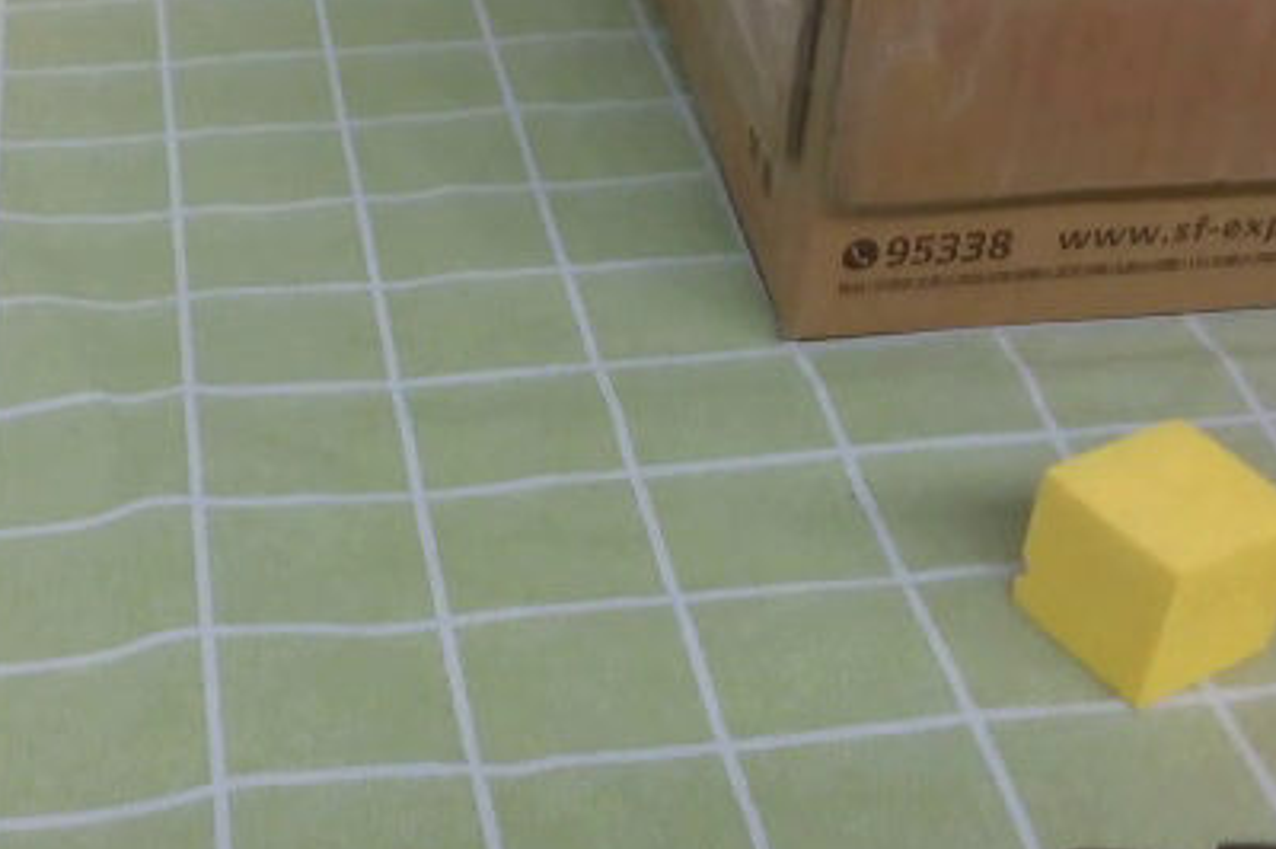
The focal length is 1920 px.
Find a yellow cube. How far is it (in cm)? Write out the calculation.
Position in the image: (1162, 544)
Edge pixels: (1048, 473), (1267, 644)
Apparent span = √((1267 − 1048)² + (644 − 473)²) = 278 px
Real span ≈ 5.7 cm
Distance from the camera = focal length × real span / apparent span = 1920 × 5.7 / 278 = 39.4 cm
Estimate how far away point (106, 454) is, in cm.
43.7
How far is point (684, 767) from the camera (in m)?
0.37
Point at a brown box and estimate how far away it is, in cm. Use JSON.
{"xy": [1063, 14], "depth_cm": 41.0}
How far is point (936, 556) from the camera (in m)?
0.41
